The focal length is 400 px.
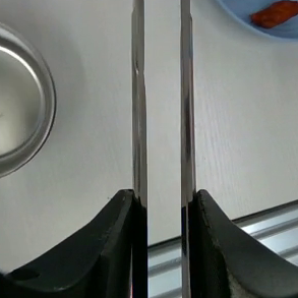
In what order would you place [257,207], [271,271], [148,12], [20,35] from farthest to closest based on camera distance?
[257,207] → [148,12] → [20,35] → [271,271]

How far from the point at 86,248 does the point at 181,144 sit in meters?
0.295

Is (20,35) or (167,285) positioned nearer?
(20,35)

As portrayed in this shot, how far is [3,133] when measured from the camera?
34.2 cm

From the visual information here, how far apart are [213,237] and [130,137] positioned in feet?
0.916

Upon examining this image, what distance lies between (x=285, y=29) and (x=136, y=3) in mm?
150

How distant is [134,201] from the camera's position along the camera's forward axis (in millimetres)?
135

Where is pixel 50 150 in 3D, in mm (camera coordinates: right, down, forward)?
(-88, 2, 357)

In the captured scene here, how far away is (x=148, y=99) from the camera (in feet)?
1.225

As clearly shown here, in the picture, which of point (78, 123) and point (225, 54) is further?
point (225, 54)

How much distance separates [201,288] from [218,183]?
0.287 meters

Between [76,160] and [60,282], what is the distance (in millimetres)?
299

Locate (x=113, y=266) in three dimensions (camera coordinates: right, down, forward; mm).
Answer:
(-8, 26, 89)

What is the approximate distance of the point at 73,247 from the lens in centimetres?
9.2

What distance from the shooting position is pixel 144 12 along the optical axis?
14.37 inches

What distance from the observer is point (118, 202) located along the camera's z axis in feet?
0.426

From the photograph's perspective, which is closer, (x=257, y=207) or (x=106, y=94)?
(x=106, y=94)

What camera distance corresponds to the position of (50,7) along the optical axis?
13.72 inches

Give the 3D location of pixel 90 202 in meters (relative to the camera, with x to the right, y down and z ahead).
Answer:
(-0.054, 0.050, 0.368)

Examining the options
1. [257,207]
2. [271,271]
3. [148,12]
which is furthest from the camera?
[257,207]

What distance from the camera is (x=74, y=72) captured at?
357mm

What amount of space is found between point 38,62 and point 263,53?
0.219 metres

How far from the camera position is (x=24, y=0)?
343 mm
